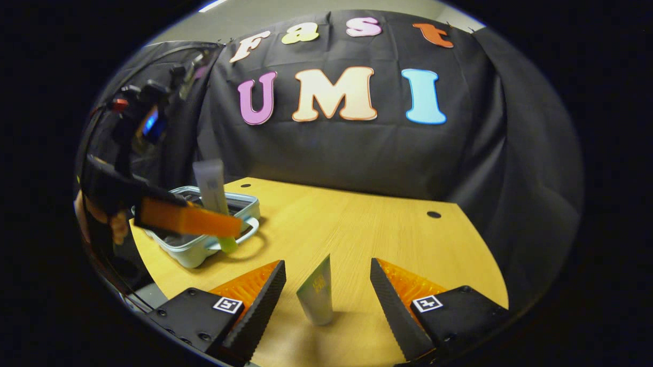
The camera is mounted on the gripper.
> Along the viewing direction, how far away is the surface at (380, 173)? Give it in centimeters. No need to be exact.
around 68 centimeters
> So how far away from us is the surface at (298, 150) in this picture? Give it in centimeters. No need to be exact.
around 76 centimeters
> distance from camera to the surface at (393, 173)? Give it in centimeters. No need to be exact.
around 66 centimeters
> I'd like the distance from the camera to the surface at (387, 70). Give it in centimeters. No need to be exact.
around 57 centimeters
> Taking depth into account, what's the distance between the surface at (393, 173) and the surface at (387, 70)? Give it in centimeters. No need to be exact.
around 54 centimeters
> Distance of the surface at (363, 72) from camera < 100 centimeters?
yes
